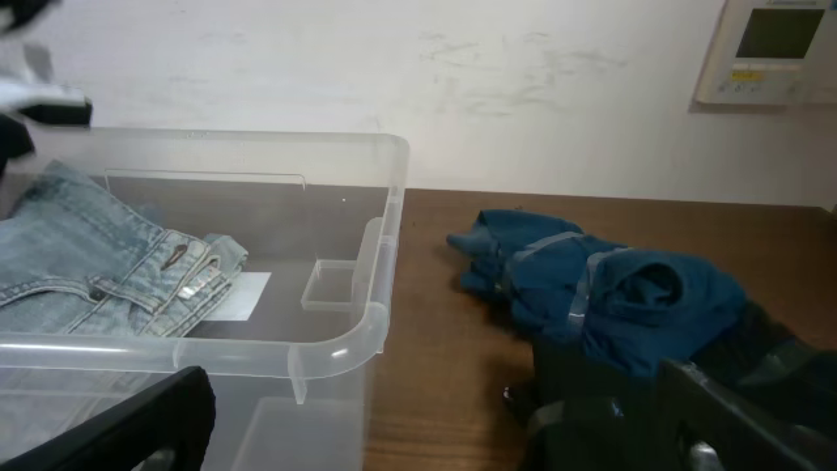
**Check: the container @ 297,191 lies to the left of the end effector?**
yes

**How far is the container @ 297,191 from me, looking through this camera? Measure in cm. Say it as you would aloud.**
forty centimetres

